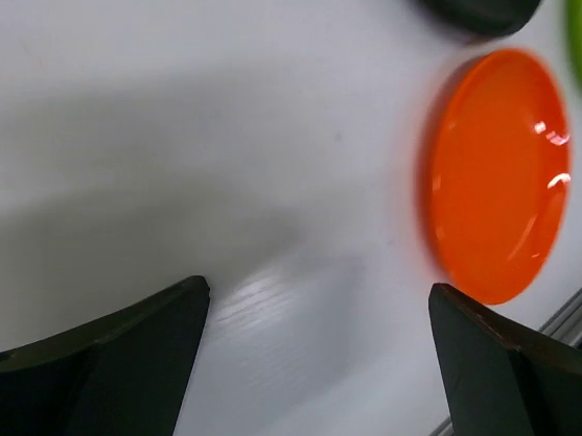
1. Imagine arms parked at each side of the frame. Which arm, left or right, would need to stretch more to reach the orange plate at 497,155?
left
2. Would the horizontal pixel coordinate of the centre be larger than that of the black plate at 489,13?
no
